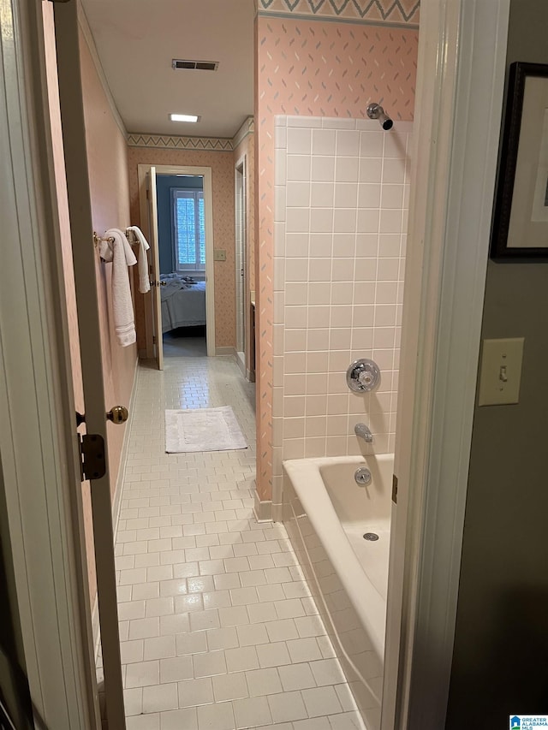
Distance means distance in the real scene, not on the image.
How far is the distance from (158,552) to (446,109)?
2244 millimetres

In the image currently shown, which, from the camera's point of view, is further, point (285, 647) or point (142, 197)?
point (142, 197)

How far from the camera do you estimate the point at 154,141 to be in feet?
19.2

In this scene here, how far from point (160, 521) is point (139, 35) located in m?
2.67

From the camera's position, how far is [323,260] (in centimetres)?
249

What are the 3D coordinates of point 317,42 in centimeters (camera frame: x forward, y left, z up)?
(229, -19, 139)

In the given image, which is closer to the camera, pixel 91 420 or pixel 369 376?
pixel 91 420

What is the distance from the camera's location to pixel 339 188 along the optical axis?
2.43m

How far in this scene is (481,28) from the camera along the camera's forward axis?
0.81 meters

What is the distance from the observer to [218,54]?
3256mm

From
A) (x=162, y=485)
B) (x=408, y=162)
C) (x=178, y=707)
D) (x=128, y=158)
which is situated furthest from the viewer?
(x=128, y=158)

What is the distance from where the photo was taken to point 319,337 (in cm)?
256

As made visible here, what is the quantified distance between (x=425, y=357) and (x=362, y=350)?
1.70 meters

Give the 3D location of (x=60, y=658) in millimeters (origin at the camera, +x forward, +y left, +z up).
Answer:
(903, 364, -500)

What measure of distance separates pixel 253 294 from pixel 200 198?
5170 millimetres

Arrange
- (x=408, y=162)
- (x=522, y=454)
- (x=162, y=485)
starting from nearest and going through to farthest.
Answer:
1. (x=522, y=454)
2. (x=408, y=162)
3. (x=162, y=485)

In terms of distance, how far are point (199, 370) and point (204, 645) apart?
4081mm

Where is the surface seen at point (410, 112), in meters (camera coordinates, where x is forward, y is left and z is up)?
(2.42, -0.62, 1.15)

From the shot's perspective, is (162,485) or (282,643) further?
(162,485)

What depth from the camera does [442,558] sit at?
3.30 feet

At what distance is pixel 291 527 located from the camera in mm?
2561

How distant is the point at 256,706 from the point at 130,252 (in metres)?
2.50

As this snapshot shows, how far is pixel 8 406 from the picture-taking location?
792 mm
